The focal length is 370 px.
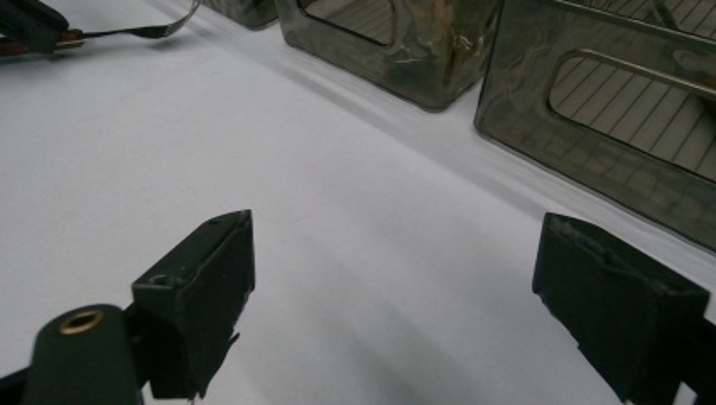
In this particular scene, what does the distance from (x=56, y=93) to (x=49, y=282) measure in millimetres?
177

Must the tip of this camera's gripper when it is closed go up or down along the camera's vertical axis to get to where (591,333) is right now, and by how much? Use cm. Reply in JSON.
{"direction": "down", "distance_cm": 2.1}

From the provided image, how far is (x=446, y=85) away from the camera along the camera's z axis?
8.17 inches

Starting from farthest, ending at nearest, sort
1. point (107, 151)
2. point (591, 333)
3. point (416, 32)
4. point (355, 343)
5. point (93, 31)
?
point (93, 31)
point (107, 151)
point (416, 32)
point (355, 343)
point (591, 333)

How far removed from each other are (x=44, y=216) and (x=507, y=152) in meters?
0.251

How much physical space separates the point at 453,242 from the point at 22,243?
21.5cm

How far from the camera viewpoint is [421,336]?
5.55 inches

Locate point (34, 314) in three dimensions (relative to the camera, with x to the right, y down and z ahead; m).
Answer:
(-0.142, 0.049, 0.160)

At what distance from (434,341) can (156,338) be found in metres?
0.104

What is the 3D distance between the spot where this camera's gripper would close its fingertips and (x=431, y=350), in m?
0.058

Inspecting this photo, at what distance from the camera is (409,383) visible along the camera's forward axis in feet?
0.430

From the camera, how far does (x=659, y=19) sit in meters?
0.257

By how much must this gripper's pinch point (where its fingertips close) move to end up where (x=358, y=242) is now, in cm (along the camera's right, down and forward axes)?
(-0.8, 1.2, 5.7)

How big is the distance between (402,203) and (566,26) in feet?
0.324

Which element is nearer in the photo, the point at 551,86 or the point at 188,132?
the point at 551,86

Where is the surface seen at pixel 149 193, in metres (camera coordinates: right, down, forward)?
(-0.114, -0.005, 0.200)

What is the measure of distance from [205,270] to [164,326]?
0.037 ft

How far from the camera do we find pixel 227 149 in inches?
8.53

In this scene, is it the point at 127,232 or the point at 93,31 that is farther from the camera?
the point at 93,31

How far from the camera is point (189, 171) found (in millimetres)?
208

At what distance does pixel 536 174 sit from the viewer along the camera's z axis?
7.31 inches

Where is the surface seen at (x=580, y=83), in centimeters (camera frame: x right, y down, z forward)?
(13.8, -7.4, 22.7)

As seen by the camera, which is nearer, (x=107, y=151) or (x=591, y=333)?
(x=591, y=333)

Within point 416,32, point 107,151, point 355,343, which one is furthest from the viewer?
point 107,151

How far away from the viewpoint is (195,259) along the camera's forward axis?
69 millimetres

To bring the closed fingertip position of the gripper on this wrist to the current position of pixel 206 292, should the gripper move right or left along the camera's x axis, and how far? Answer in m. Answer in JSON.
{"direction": "left", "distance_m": 0.037}

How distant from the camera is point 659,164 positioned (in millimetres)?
146
